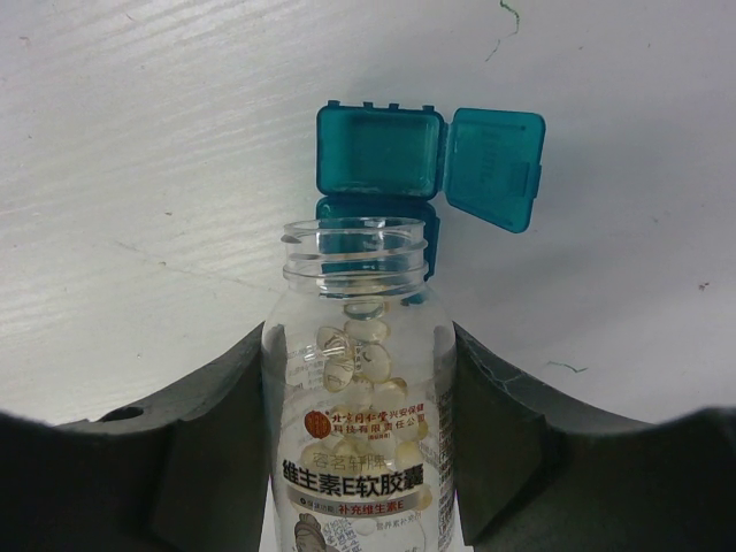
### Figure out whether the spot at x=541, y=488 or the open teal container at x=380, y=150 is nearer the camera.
The spot at x=541, y=488, it seems.

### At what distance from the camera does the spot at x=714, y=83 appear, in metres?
0.146 metres from the camera.

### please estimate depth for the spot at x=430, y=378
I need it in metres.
Estimated at 0.104 metres.

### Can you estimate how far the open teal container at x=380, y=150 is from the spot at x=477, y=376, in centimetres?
It's about 7.7 centimetres.

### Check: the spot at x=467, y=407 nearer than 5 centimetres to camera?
No.

